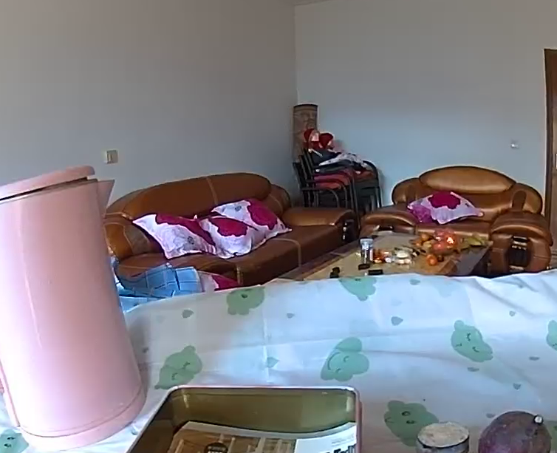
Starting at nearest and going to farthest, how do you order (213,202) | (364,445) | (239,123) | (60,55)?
(364,445)
(60,55)
(213,202)
(239,123)

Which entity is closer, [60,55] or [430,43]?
[60,55]

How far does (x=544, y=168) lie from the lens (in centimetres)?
376.0

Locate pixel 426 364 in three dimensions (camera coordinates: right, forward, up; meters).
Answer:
(0.146, 0.415, -0.135)

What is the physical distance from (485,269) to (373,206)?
7.082ft

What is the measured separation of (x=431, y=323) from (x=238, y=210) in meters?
2.771

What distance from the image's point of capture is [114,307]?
15.13 inches

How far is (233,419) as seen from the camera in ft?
1.072

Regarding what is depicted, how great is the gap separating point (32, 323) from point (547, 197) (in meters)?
4.447

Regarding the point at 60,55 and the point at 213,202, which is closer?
the point at 60,55

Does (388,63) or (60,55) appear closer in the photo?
(60,55)

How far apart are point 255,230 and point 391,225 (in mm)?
1167

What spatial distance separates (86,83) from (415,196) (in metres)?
2.881

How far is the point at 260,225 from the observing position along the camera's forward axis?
123.01 inches

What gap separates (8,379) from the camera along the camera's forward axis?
1.081 ft

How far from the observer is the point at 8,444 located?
331mm

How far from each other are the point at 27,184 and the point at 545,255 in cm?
340.6

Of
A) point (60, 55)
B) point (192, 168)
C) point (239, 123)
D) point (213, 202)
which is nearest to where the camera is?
point (60, 55)

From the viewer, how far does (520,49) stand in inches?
146.32

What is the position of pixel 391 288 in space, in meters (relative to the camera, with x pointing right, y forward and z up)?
(0.130, 0.508, -0.071)

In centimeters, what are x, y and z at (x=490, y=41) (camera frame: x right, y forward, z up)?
(195.2, 384.5, 193.6)

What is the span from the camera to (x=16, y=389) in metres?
0.329

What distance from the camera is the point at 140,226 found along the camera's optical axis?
2.610 meters
